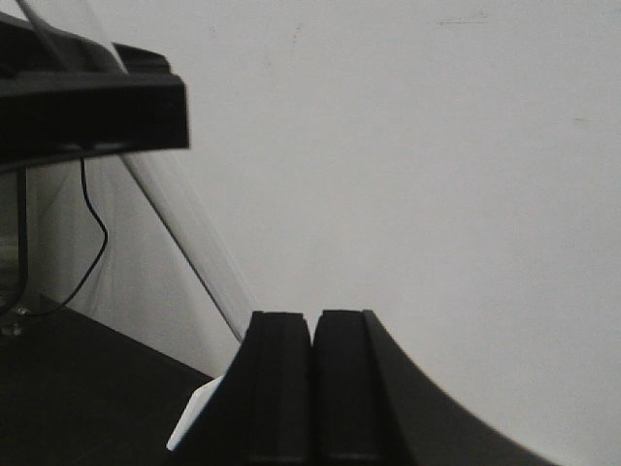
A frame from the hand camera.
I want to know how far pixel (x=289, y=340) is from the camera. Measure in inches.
Around 3.9 in.
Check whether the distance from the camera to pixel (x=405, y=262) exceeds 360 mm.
Yes
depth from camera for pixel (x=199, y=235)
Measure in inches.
Roughly 36.1 in.
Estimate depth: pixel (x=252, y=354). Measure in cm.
It's 9.4 cm away.
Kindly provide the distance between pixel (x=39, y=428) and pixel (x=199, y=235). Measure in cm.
Roughly 40.0 cm.
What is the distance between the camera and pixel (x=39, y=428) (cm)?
Somewhere near 76.3 cm.
